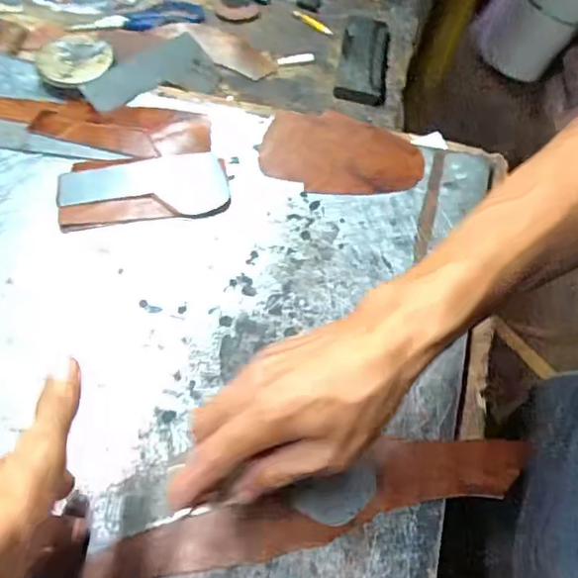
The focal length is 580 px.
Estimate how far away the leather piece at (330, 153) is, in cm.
54.9
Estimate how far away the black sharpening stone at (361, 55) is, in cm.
66.7
